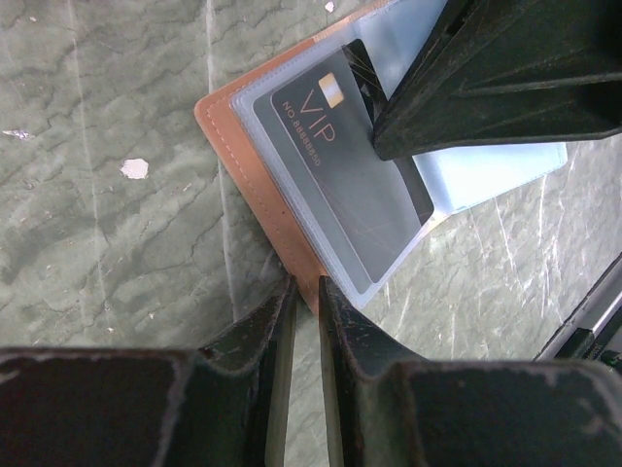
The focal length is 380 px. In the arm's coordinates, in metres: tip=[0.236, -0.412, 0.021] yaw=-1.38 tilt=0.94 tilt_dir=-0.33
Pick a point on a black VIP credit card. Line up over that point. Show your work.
Black VIP credit card: at (327, 109)
Going straight down, the gripper lands at: (308, 282)
Gap right in the picture ~ 0.003 m
Gap up in the picture ~ 0.066 m
Picture right, in the arm's axes = (cos(yaw), sin(yaw)) = (cos(-1.38), sin(-1.38)) = (0.190, -0.982)
Picture up, in the arm's axes = (-sin(yaw), cos(yaw)) = (0.982, 0.190)
Move = gap right * picture right + gap up * picture up = 0.003 * (0.190, -0.982) + 0.066 * (0.982, 0.190) = (0.065, 0.010) m
New position = tip + move = (0.236, -0.412) + (0.065, 0.010) = (0.301, -0.402) m
Length of the move = sqrt(0.065**2 + 0.010**2) = 0.066 m
Lined up before the move (within 0.02 m)? 0.066 >= 0.02, so no
